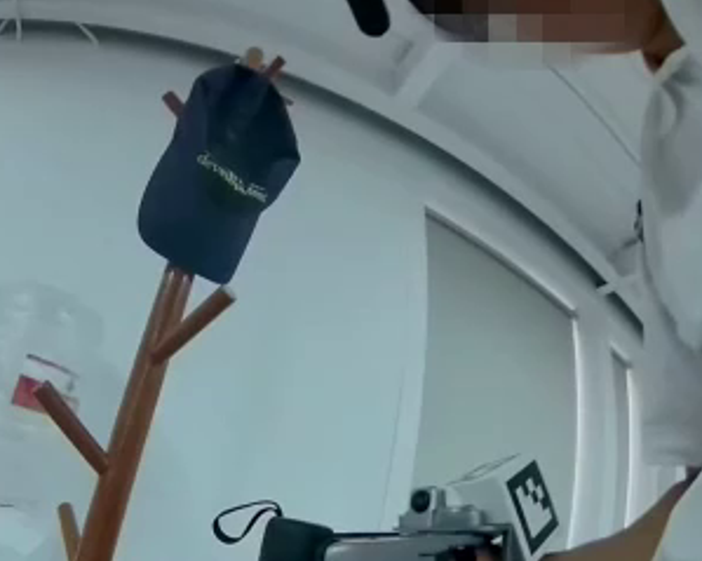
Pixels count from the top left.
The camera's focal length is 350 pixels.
How far is point <27, 496> located from the coat stand at <135, 428> in cm? A rough figure will do. Digits only.
53

Estimate how far point <367, 238> lies from point <207, 90> in the physical scene. I need it in cm. A rough figure will do. Digits only.
111

Tell me the distance between the camera and the coat stand at <135, 428>. I need it in cm. A rough figure will do. Digits only.
24

